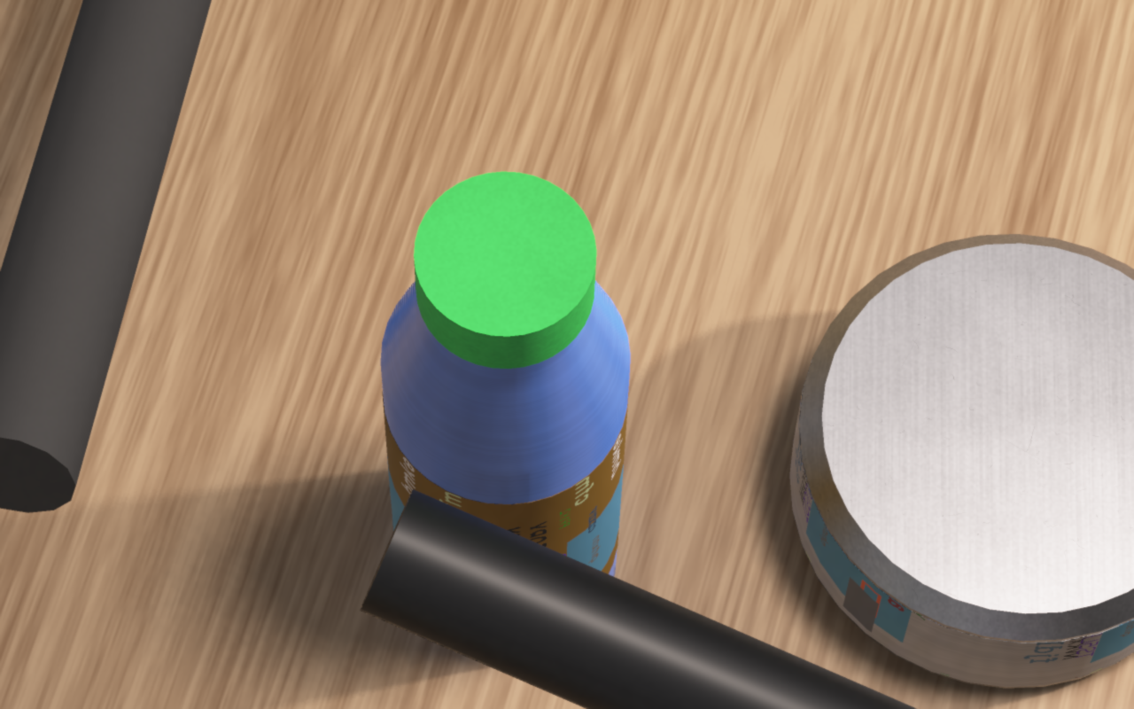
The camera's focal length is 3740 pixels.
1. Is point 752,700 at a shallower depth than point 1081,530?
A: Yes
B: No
A: Yes
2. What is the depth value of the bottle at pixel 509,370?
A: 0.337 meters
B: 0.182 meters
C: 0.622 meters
C: 0.622 meters
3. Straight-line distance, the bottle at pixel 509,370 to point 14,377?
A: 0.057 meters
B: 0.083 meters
B: 0.083 meters
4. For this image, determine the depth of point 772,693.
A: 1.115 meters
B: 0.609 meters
B: 0.609 meters
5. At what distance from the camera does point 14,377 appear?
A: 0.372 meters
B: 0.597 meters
B: 0.597 meters
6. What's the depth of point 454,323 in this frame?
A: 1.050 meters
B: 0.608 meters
B: 0.608 meters
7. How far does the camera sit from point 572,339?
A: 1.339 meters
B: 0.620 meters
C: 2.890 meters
B: 0.620 meters
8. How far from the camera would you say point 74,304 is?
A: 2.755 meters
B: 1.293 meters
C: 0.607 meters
C: 0.607 meters
